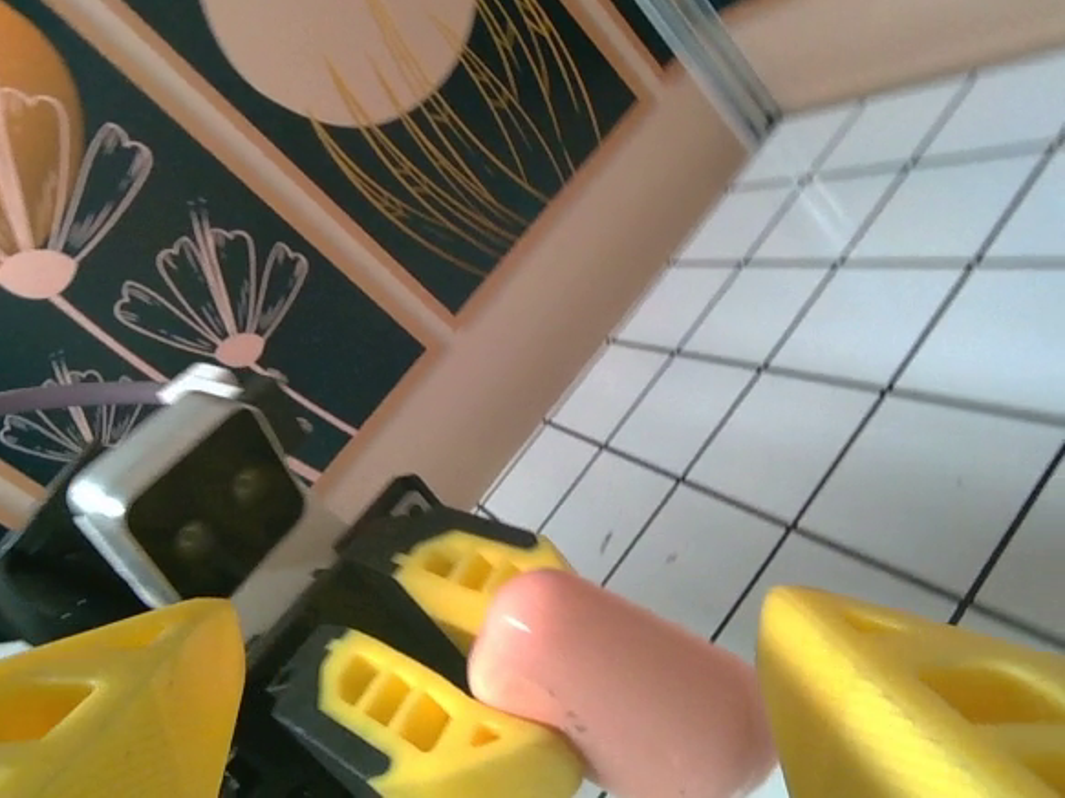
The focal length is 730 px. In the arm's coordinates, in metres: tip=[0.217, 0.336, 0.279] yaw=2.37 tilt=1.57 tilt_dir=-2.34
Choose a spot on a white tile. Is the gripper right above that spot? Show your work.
White tile: pixel (932, 482)
Spot straight below the gripper: below the image
Error right in the image ≈ 0.069 m
Error up in the image ≈ 0.230 m
Image right, in the arm's axes = (cos(yaw), sin(yaw)) = (cos(2.37), sin(2.37)) = (-0.717, 0.697)
Image up, in the arm's axes = (-sin(yaw), cos(yaw)) = (-0.697, -0.717)
Move = error right × image right + error up × image up = 0.069 × (-0.717, 0.697) + 0.230 × (-0.697, -0.717) = (-0.210, -0.117) m
Target = tip + move = (0.217, 0.336) + (-0.210, -0.117) = (0.007, 0.219) m
Distance to move = √((-0.210)² + (-0.117)²) = 0.240 m
Lined up (within 0.02 m)? 0.240 ≥ 0.02, so no
